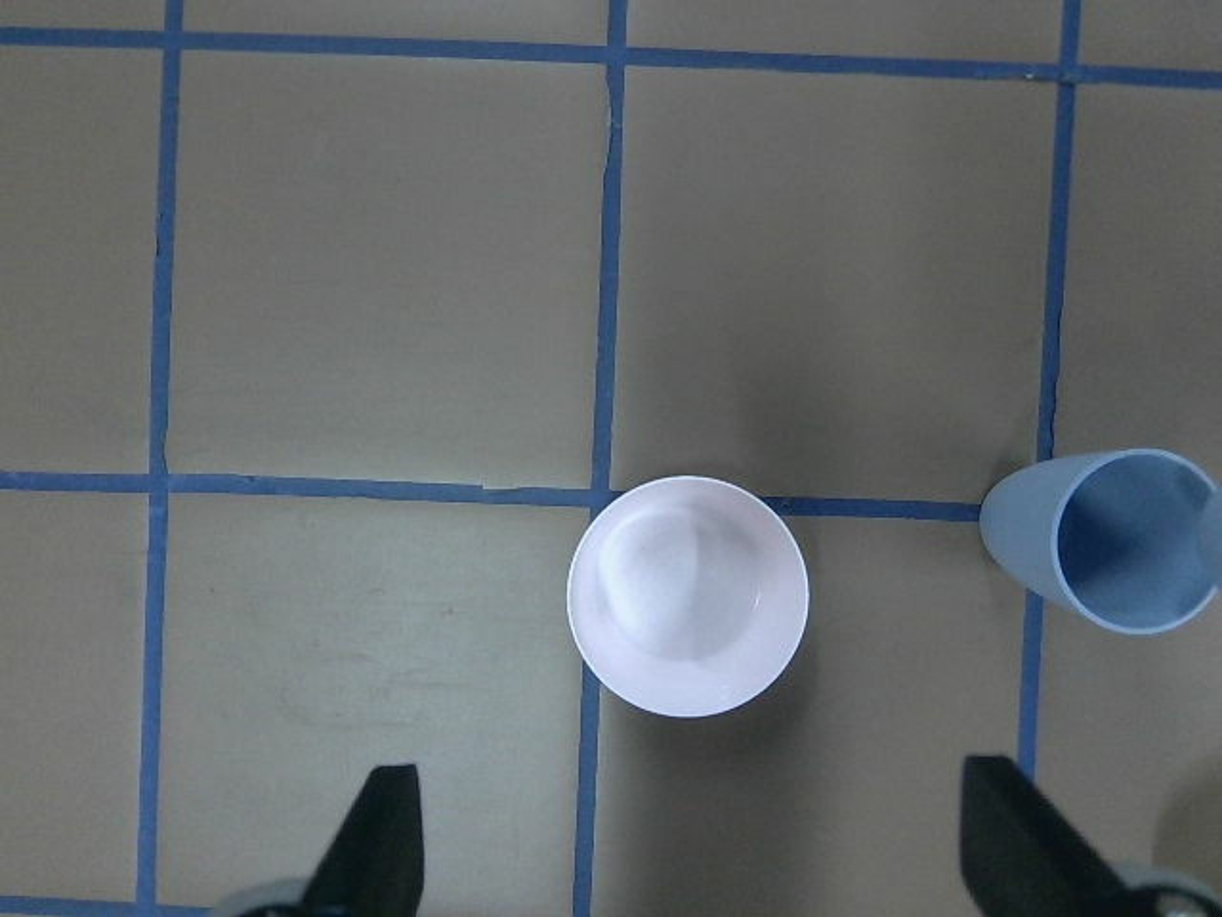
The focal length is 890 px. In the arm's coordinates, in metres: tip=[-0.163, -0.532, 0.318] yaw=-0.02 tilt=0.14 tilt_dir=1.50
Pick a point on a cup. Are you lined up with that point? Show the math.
Cup: pixel (1096, 530)
Spot straight below the gripper: (640, 583)
Gap right in the picture ≈ 0.236 m
Gap up in the picture ≈ 0.026 m
Picture right, in the arm's axes = (cos(yaw), sin(yaw)) = (cos(-0.02), sin(-0.02)) = (1.000, -0.020)
Picture up, in the arm's axes = (-sin(yaw), cos(yaw)) = (0.020, 1.000)
Move = gap right * picture right + gap up * picture up = 0.236 * (1.000, -0.020) + 0.026 * (0.020, 1.000) = (0.237, 0.021) m
New position = tip + move = (-0.163, -0.532) + (0.237, 0.021) = (0.074, -0.511) m
Length of the move = sqrt(0.237^2 + 0.021^2) = 0.238 m
Lined up (within 0.02 m)? 0.238 >= 0.02, so no
